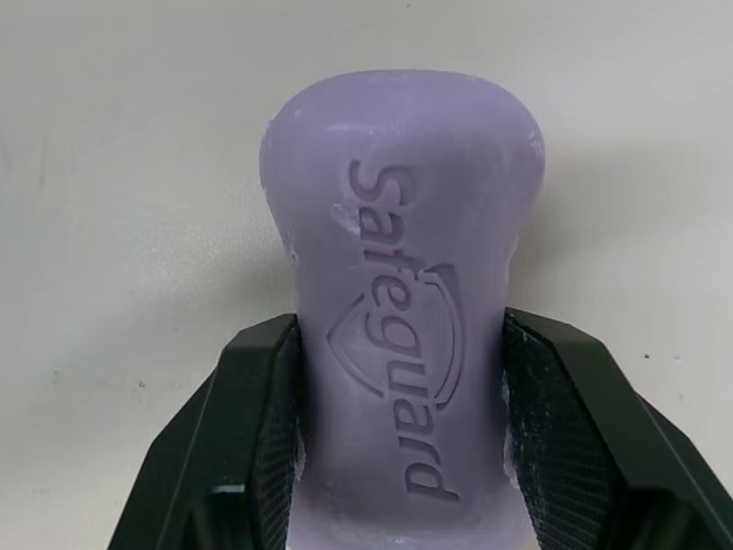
Q1. What's the distance to pixel [69, 98] from the camera position in centimeters?
A1. 11.6 centimetres

Q2. What's the distance to pixel [423, 120] from the camera position in centimeters?
A2. 7.6 centimetres

Q3. What's the distance to pixel [316, 358] from the camera position in centimeters?
A3. 8.3 centimetres

Q4. What's the distance to pixel [406, 427] from the camera position in centimeters?
A4. 8.1 centimetres

